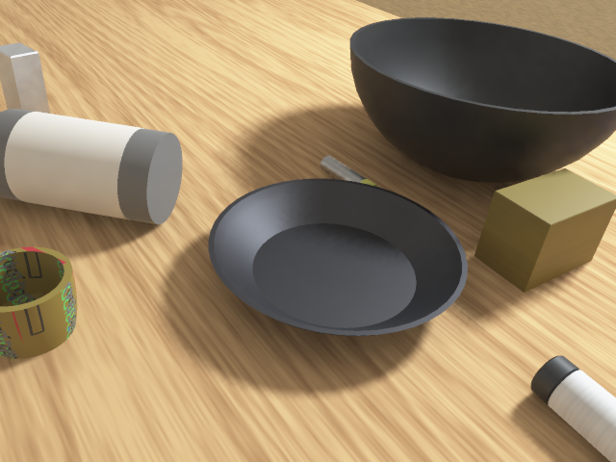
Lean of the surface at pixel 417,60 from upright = 27°
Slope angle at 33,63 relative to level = 90°
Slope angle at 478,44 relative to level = 72°
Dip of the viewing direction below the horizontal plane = 35°
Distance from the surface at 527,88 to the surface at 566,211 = 19.7 centimeters
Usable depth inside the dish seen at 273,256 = 1.7 centimeters
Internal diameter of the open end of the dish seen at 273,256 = 11.7 centimeters
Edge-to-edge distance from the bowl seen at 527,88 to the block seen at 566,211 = 1.2 centimeters
